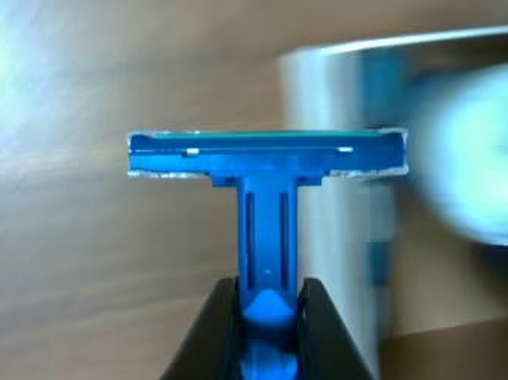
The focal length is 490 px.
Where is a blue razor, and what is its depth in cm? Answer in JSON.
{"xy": [264, 164], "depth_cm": 8.3}
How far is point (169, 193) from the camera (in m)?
0.274
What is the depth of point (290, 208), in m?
0.084
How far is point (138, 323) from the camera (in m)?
0.284
